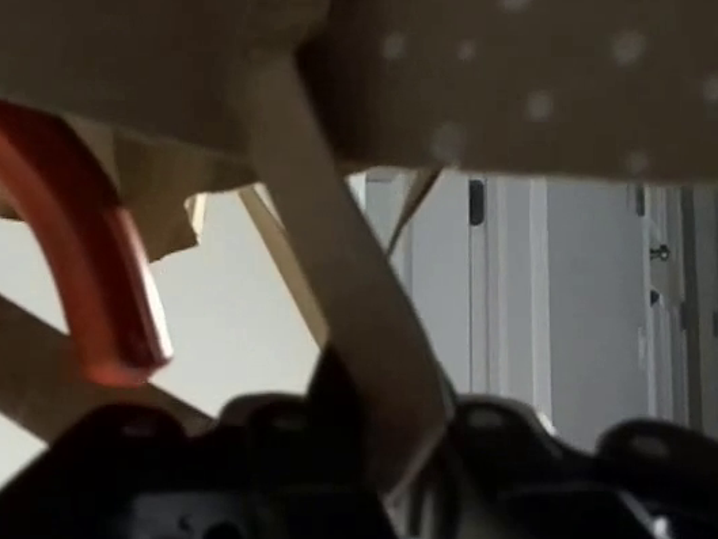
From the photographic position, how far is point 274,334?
97.1cm

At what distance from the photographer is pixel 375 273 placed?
5.17 inches

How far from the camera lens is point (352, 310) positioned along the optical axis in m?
0.133

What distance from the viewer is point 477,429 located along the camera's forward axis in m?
0.132

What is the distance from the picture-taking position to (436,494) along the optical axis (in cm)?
13.6

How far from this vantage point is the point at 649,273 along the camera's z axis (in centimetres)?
361.4

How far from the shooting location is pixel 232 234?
90.6cm

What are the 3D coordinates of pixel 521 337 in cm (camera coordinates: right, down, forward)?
(30.3, 13.1, 199.1)

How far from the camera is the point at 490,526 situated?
0.117 meters

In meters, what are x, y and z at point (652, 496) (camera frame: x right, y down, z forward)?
(0.033, 0.027, 0.123)

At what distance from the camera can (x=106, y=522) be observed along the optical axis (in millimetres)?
105

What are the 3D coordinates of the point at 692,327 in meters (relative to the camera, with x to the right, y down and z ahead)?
(1.125, 0.204, 3.680)
